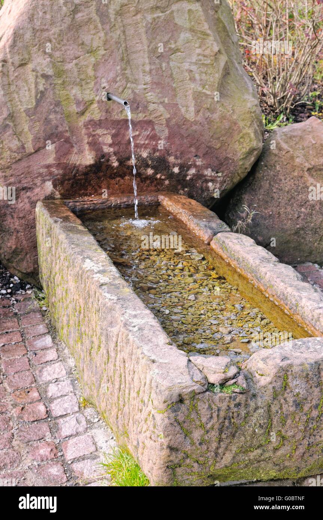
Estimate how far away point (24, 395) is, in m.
3.129
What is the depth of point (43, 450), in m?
2.748
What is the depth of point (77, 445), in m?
2.775
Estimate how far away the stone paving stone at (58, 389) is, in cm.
319.5
